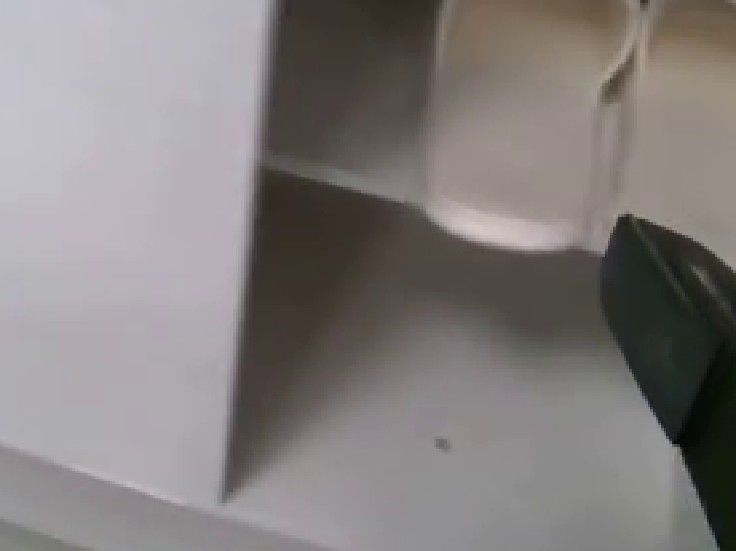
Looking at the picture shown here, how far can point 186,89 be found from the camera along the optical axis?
306 millimetres

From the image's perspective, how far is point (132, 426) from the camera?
0.500m

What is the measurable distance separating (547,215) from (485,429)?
0.826 ft

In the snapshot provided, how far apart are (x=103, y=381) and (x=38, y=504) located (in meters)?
0.258

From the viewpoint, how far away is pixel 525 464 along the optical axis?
60.4 centimetres

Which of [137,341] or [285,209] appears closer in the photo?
[137,341]

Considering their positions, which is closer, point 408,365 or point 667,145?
point 667,145

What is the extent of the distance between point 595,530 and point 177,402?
289mm

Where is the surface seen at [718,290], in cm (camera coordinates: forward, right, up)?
(11.3, 4.1, -0.2)

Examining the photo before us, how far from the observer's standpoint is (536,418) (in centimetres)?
62.4

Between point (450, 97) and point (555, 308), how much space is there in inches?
11.06

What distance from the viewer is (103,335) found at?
17.00 inches

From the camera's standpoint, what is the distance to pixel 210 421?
476mm

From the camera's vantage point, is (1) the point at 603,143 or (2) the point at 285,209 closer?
(1) the point at 603,143

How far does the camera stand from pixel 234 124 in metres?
0.315

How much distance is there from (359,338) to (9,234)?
12.00 inches

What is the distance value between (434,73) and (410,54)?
0.111 feet

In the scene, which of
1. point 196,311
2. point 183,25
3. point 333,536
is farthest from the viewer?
point 333,536

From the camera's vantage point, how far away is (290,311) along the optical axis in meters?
0.640

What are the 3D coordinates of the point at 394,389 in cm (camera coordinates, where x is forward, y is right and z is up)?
(61.9, 1.6, -8.0)

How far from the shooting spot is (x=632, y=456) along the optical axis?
61.7 cm

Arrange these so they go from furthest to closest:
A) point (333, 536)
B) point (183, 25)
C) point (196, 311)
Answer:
point (333, 536), point (196, 311), point (183, 25)

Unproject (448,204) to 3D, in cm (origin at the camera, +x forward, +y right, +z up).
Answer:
(39.7, 3.3, 3.1)
